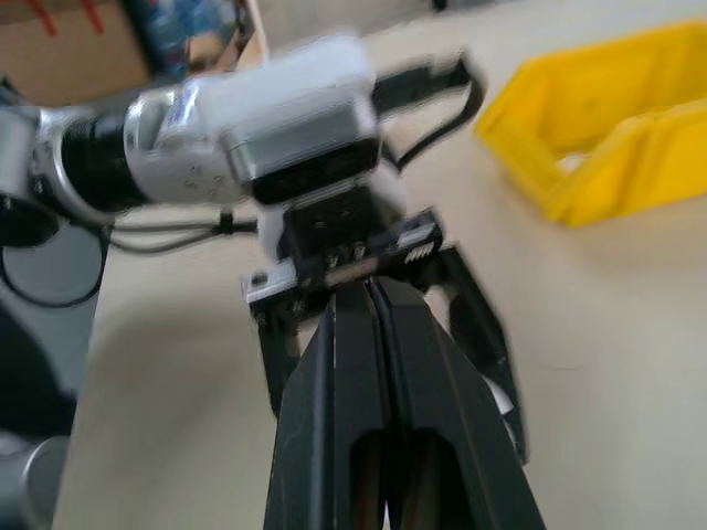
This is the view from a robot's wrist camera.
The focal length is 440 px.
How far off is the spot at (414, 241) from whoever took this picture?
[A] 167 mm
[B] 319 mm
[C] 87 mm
A
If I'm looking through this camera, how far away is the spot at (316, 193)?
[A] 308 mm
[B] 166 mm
B
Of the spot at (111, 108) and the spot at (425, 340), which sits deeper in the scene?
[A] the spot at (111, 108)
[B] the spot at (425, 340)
A
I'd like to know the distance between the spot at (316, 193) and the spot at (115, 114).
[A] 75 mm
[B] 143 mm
B
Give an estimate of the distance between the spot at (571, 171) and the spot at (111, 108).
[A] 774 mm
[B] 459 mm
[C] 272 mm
C
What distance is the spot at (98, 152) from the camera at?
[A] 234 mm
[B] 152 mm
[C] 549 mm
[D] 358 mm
A
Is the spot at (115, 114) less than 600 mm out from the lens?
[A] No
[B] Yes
B
